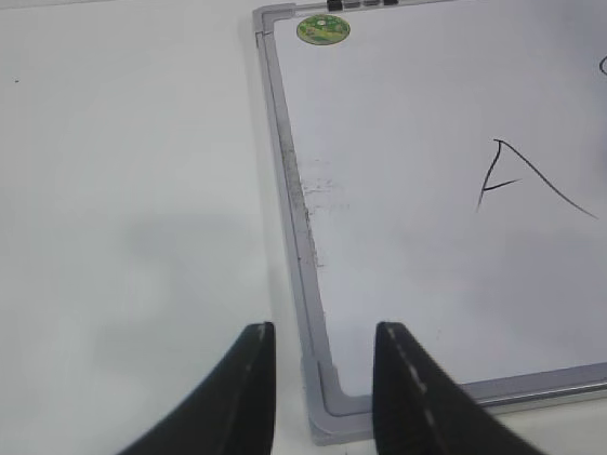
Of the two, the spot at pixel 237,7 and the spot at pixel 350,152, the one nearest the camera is the spot at pixel 350,152.
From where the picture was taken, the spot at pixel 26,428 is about 31 cm away.
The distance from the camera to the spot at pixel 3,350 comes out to 34 cm.
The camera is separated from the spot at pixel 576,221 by 37 cm.
